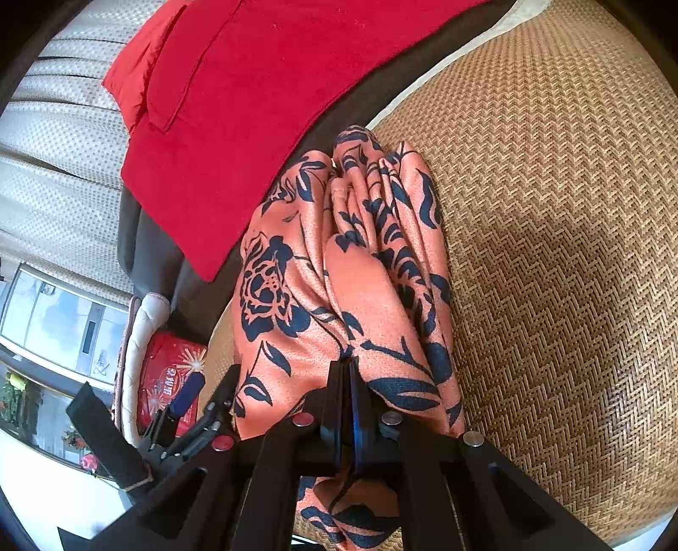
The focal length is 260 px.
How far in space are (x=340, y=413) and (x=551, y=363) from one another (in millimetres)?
115

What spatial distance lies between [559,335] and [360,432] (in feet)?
0.39

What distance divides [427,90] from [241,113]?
363 mm

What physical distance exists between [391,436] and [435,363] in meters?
0.06

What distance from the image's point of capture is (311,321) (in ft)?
0.41

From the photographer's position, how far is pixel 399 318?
11.1cm

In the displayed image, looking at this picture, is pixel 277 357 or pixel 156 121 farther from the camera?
pixel 156 121

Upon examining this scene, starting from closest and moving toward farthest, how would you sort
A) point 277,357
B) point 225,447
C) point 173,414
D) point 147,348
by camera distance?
1. point 225,447
2. point 277,357
3. point 173,414
4. point 147,348

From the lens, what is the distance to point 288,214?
183mm

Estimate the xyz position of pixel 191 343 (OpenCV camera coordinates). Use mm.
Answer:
(-534, 166, 823)

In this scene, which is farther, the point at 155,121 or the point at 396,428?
the point at 155,121

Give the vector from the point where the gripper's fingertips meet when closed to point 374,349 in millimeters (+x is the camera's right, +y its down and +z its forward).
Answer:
(13, -15, -23)

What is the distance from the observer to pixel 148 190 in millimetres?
570

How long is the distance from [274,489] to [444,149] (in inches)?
10.53

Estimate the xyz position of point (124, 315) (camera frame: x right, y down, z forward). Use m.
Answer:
(-1.244, 0.102, 1.133)

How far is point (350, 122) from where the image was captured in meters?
0.38

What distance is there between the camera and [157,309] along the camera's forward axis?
2.541 feet

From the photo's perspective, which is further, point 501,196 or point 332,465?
point 501,196

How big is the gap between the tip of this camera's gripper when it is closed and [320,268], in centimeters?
5.4

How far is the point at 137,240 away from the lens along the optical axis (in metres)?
0.73

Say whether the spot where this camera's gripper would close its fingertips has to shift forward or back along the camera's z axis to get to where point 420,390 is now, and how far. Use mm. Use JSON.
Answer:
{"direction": "back", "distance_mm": 36}

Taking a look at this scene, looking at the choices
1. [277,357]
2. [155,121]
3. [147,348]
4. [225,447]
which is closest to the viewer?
[225,447]

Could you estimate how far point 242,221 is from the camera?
0.55 meters

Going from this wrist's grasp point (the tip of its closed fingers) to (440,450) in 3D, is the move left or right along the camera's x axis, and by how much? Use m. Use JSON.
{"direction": "right", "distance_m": 0.028}

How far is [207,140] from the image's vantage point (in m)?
0.45

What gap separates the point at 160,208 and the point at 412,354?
2.570ft

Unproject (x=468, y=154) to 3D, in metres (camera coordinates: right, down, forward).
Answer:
(0.109, -0.122, 0.182)
